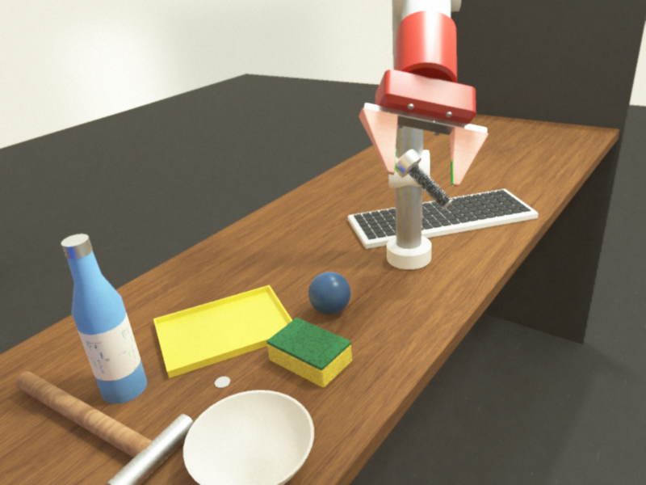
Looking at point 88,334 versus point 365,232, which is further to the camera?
point 365,232

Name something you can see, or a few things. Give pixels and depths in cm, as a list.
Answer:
- tray (220,330): 83.8 cm
- keyboard (447,219): 107.8 cm

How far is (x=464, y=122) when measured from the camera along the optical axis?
470 mm

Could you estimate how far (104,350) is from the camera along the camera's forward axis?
676mm

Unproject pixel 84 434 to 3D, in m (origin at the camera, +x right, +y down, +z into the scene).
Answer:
(-0.298, 0.239, 0.676)

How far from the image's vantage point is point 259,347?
79.5 centimetres

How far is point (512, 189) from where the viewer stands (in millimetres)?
1216

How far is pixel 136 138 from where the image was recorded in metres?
4.513

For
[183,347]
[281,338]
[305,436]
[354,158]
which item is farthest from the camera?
[354,158]

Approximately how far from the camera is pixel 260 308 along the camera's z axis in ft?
2.889

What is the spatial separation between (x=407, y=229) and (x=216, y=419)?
45.7 cm

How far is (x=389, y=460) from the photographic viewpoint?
1.514 meters

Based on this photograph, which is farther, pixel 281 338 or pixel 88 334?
pixel 281 338

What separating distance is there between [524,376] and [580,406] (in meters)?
0.187

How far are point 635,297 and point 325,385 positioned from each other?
1.820 meters

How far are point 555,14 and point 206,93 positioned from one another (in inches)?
190.18

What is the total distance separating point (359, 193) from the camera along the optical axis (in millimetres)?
1263

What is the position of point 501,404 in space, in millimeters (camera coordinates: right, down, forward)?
(549, 497, 1660)
